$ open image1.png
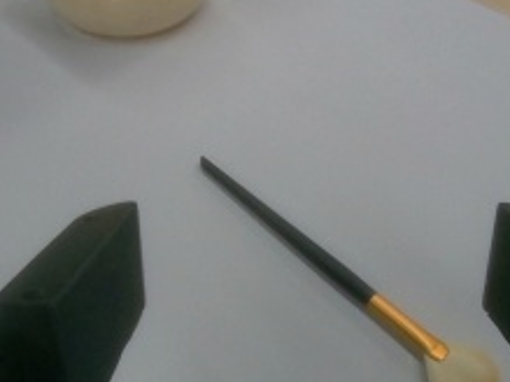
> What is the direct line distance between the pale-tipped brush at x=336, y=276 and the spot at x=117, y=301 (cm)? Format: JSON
{"result_cm": 14.1}
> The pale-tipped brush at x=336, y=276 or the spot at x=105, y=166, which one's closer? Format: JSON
{"result": "pale-tipped brush at x=336, y=276"}
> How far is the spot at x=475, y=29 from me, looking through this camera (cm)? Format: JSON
{"result_cm": 34.2}
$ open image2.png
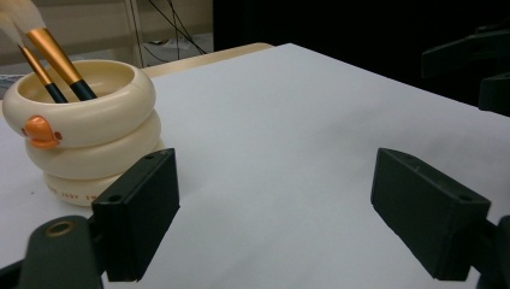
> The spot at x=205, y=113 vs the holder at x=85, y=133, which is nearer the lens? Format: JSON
{"result": "holder at x=85, y=133"}
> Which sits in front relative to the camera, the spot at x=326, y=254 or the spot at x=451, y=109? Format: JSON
{"result": "spot at x=326, y=254"}
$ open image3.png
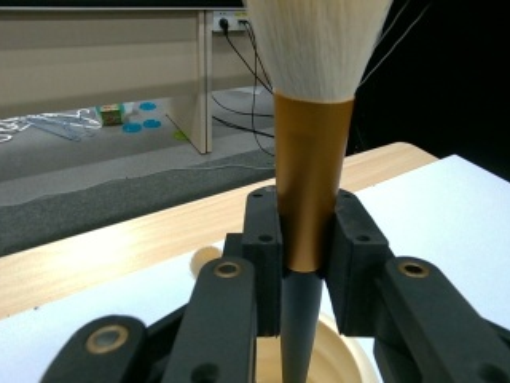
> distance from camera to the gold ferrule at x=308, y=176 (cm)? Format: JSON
{"result_cm": 8.2}
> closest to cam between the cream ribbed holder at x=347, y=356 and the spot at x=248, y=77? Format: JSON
{"result": "cream ribbed holder at x=347, y=356"}
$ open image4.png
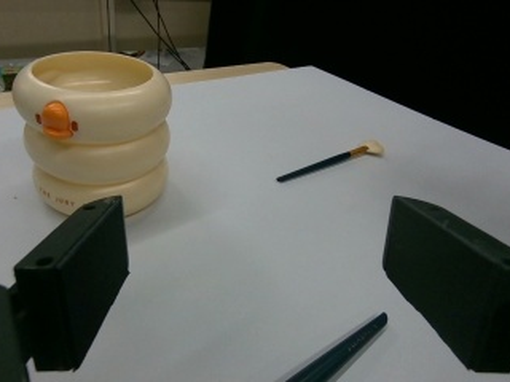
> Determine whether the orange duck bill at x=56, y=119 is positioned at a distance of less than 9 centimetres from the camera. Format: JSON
{"result": false}
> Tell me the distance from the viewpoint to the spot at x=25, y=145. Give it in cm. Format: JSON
{"result_cm": 22.0}
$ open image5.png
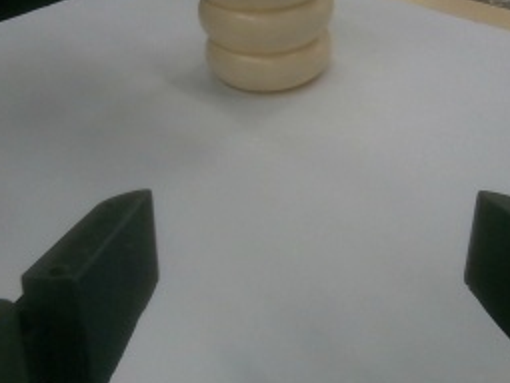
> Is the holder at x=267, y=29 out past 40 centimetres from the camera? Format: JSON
{"result": false}
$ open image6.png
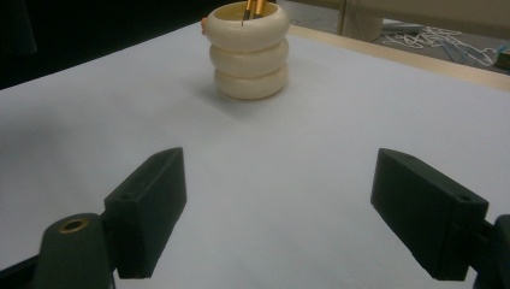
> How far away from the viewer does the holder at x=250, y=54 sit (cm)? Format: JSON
{"result_cm": 29.9}
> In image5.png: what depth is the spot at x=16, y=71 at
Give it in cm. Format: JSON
{"result_cm": 39.3}
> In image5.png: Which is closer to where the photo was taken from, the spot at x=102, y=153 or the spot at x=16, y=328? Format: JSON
{"result": "spot at x=16, y=328"}
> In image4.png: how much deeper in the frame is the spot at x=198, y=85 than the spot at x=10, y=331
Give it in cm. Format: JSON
{"result_cm": 46.2}
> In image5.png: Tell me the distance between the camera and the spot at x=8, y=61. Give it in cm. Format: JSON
{"result_cm": 40.9}
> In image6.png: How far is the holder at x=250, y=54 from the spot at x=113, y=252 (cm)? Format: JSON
{"result_cm": 26.8}
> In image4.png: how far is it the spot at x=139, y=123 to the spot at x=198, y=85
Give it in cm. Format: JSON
{"result_cm": 31.6}
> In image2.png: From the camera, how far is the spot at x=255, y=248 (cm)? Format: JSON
{"result_cm": 21.9}
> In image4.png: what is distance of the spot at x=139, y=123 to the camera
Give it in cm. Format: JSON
{"result_cm": 21.6}
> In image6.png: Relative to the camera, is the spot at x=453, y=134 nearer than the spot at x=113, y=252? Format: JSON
{"result": false}
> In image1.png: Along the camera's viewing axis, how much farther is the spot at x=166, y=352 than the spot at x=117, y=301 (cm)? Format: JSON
{"result_cm": 10.8}
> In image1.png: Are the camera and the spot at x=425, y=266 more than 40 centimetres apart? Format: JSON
{"result": false}
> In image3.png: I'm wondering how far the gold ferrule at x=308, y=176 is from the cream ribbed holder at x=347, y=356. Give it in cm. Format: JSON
{"result_cm": 12.5}
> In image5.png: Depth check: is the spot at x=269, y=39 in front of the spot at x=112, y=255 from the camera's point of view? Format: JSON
{"result": false}
